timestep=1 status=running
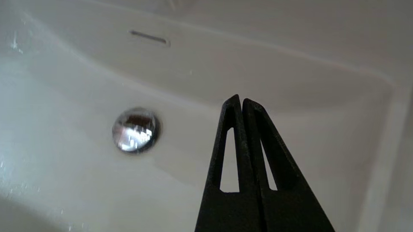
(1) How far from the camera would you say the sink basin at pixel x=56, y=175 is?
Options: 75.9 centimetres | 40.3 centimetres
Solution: 40.3 centimetres
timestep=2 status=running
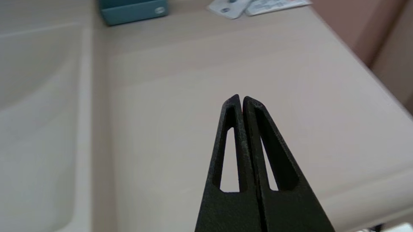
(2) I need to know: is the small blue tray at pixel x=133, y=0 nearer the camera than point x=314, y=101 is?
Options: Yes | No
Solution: No
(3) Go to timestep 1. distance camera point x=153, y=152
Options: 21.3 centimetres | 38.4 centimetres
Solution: 38.4 centimetres
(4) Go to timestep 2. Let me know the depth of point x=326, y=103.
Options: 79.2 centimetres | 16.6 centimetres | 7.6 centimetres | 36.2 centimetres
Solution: 36.2 centimetres
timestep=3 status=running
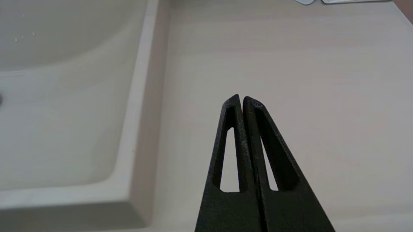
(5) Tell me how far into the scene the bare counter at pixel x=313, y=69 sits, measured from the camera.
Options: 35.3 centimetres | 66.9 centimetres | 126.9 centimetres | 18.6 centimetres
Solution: 35.3 centimetres
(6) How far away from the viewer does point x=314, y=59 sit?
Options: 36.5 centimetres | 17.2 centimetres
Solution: 36.5 centimetres
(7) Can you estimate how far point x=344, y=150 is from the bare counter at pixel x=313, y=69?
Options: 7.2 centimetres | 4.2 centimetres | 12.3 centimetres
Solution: 12.3 centimetres
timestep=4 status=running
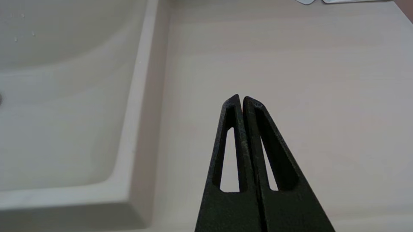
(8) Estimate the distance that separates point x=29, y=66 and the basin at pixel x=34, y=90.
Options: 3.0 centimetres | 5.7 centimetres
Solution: 5.7 centimetres
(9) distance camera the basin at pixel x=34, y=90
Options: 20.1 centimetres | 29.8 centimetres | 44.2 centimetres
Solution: 44.2 centimetres
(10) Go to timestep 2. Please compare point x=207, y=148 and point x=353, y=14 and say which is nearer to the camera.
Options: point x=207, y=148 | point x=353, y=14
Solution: point x=207, y=148
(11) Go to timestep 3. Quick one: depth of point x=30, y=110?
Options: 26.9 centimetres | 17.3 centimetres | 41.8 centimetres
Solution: 41.8 centimetres
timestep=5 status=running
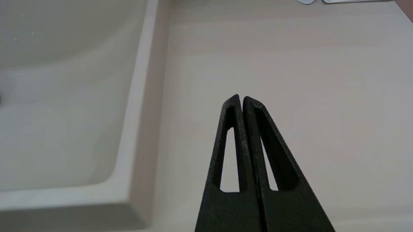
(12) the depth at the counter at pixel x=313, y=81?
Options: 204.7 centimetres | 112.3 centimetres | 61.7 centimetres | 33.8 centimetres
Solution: 33.8 centimetres
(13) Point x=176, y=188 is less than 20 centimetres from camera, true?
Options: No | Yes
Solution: No
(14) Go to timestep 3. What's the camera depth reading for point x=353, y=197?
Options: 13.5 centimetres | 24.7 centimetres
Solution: 24.7 centimetres
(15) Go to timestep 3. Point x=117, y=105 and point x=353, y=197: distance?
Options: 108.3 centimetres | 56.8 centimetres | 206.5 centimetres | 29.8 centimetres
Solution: 29.8 centimetres
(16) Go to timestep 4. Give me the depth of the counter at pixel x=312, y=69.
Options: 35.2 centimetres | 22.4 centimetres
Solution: 35.2 centimetres
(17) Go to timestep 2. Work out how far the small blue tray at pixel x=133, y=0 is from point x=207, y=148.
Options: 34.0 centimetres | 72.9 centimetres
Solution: 34.0 centimetres
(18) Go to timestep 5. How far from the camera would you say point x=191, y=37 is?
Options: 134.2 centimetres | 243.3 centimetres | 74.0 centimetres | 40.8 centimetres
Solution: 40.8 centimetres
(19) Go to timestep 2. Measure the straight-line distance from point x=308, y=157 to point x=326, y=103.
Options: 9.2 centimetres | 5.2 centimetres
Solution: 9.2 centimetres
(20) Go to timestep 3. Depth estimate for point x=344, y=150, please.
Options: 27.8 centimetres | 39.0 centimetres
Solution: 27.8 centimetres
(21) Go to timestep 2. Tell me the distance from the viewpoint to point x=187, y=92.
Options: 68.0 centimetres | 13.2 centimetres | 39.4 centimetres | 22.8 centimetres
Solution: 39.4 centimetres
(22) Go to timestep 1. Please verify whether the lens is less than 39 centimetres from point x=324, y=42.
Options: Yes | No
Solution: Yes
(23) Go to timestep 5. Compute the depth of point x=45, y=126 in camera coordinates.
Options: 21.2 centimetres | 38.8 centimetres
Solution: 38.8 centimetres
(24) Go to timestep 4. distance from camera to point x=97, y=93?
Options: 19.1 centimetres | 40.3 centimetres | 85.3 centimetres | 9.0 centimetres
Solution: 40.3 centimetres
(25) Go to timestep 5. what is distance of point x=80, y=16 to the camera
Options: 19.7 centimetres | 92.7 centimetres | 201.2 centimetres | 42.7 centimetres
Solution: 42.7 centimetres
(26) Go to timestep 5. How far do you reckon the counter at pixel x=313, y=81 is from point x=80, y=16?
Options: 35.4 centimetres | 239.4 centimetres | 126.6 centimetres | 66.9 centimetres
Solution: 35.4 centimetres
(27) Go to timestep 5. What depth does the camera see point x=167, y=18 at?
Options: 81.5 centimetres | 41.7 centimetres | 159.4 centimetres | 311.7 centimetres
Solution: 41.7 centimetres
